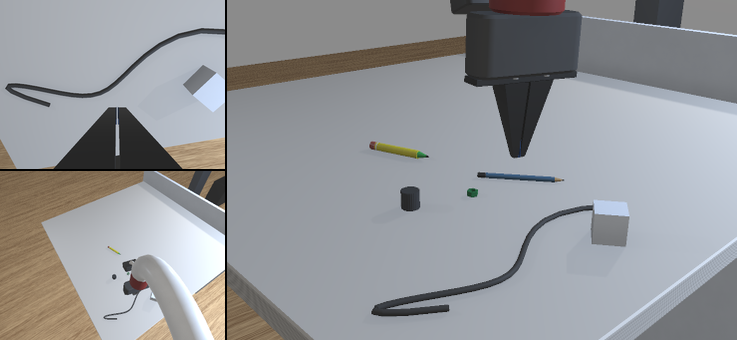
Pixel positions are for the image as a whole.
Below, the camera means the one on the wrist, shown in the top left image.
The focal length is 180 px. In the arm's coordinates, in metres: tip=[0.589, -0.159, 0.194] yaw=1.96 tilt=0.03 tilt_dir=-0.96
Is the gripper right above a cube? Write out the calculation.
Cube: pixel (207, 87)
Going straight down, the gripper lands at: (119, 71)
Error right in the image ≈ 0.104 m
Error up in the image ≈ -0.010 m
Image right, in the arm's axes = (cos(yaw), sin(yaw)) = (cos(1.96), sin(1.96)) = (-0.379, 0.925)
Image up, in the arm's axes = (-sin(yaw), cos(yaw)) = (-0.925, -0.379)
Move = error right · image right + error up · image up = 0.104 · (-0.379, 0.925) + (-0.010) · (-0.925, -0.379) = (-0.030, 0.100) m
New position = tip + move = (0.589, -0.159) + (-0.030, 0.100) = (0.559, -0.059) m
Length of the move = √((-0.030)² + 0.100²) = 0.104 m
Lined up (within 0.02 m)? 0.104 ≥ 0.02, so no
